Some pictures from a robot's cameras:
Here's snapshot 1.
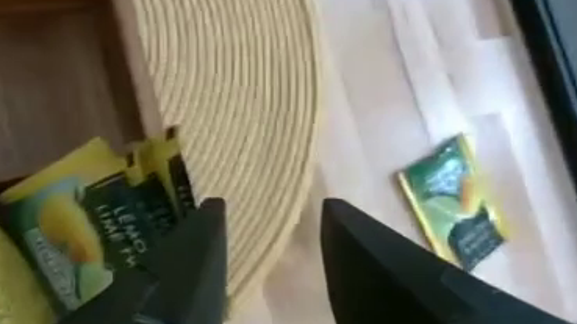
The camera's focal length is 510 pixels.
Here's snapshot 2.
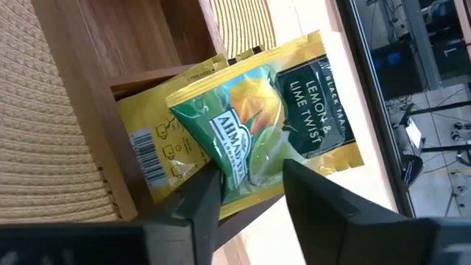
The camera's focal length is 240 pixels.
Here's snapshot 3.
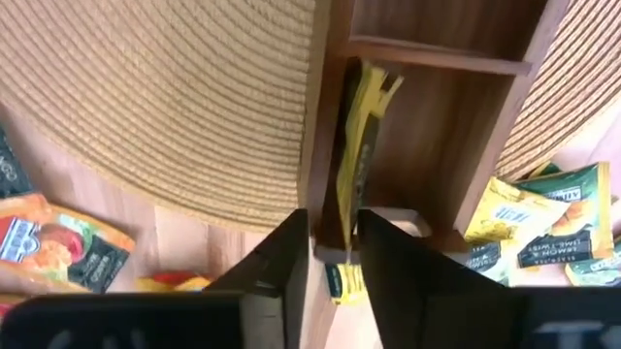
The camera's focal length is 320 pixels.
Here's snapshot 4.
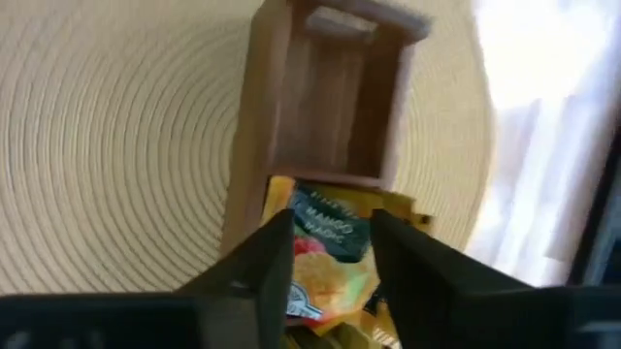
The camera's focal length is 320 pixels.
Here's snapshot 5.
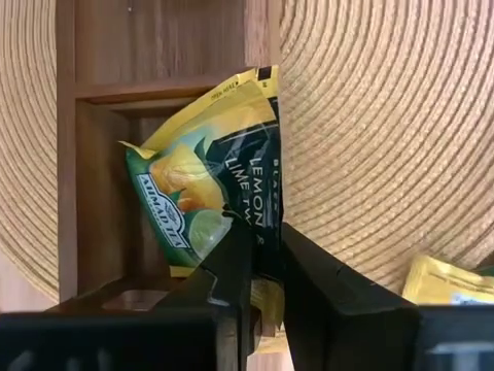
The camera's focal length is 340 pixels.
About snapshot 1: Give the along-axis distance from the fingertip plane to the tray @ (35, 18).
14.0 cm

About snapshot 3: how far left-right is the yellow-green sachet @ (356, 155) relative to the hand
0.6 cm to the right

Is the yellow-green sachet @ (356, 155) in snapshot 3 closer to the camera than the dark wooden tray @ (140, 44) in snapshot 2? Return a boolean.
true

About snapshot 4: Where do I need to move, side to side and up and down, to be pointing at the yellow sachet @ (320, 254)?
0.6 cm to the left / 3.1 cm down

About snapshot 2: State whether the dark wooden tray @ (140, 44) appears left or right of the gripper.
left

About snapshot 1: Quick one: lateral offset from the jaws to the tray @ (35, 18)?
10.2 cm to the left

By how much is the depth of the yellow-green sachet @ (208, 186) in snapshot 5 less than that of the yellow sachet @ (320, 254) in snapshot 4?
3.9 cm

